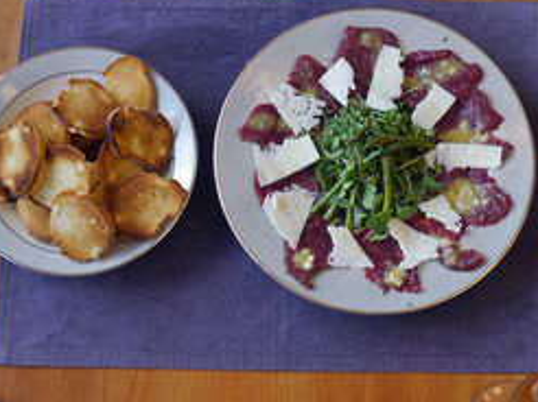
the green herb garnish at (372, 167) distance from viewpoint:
1.071 metres
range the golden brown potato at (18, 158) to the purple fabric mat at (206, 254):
0.182 metres
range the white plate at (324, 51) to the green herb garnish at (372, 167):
0.120 metres
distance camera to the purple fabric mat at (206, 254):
1.110 metres
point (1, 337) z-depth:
1.081 metres
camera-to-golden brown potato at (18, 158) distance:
1.050 metres
